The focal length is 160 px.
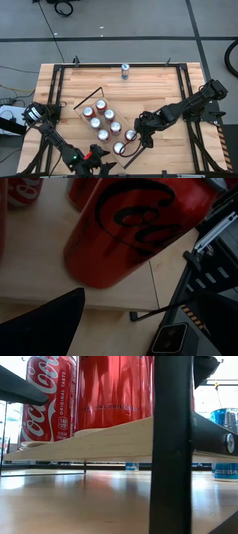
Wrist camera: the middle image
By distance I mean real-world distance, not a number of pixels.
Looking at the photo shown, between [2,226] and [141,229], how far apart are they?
2.98 inches

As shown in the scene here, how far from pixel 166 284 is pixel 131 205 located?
235 millimetres

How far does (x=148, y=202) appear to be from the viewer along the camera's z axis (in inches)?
2.98

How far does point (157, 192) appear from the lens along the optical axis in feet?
0.235

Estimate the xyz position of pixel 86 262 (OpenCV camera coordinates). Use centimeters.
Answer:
(-2.5, -0.3, 12.7)

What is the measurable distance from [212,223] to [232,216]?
53mm

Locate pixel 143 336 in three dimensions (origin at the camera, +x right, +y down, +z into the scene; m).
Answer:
(0.033, 0.094, 0.214)

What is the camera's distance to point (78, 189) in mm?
185

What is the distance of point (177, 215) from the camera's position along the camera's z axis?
0.076 metres

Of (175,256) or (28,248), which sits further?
(175,256)

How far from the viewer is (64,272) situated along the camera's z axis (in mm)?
148

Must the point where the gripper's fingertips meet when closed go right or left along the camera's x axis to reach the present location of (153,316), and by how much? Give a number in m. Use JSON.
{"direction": "right", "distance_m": 0.036}

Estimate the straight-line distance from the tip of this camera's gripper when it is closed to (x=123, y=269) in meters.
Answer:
0.026

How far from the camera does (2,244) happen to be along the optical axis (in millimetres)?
105

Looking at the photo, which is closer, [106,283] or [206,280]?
[106,283]

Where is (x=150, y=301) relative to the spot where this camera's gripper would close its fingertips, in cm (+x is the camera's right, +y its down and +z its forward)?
(2.1, 2.0, 7.9)

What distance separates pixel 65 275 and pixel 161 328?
152mm

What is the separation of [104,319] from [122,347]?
1.56 inches

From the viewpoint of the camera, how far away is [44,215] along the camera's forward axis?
16.8cm

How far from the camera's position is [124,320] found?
211mm

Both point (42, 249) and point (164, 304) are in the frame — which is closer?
point (42, 249)

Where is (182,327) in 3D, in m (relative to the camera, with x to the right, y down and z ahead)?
(0.078, 0.074, 0.191)

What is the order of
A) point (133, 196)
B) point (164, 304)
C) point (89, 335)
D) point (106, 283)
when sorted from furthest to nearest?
point (164, 304) → point (89, 335) → point (106, 283) → point (133, 196)

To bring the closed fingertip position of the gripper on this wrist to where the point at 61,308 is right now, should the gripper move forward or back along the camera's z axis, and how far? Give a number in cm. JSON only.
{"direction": "back", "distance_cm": 3.1}

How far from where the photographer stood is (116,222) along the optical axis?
0.091 meters

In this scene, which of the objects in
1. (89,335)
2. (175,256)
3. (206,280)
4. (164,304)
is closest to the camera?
(89,335)
